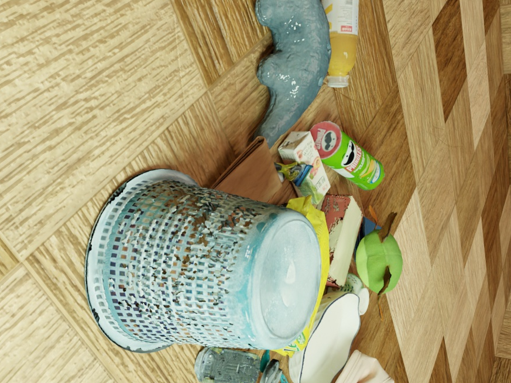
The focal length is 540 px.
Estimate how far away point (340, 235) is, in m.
0.97
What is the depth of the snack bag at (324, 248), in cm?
82.5
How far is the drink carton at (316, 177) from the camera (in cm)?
91.9
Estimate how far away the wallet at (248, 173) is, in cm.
77.3
